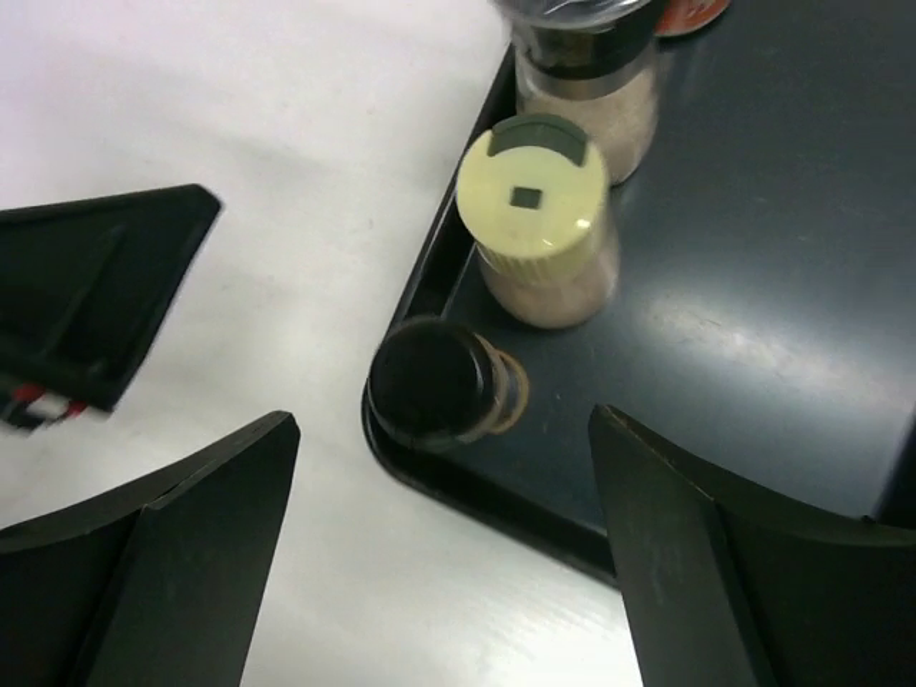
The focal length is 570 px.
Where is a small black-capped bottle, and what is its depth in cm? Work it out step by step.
Location: (444, 390)
Opposite edges: (406, 446), (479, 337)
Size in pixels = √((479 - 406)² + (446 - 337)²) = 131 px
Actual size ≈ 4.2 cm
Distance = focal length × actual size / size in pixels = 570 × 4.2 / 131 = 18.3 cm
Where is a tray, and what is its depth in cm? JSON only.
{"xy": [754, 337], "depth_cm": 25.5}
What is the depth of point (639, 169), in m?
0.28
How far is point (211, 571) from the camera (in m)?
0.10
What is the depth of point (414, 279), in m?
0.27
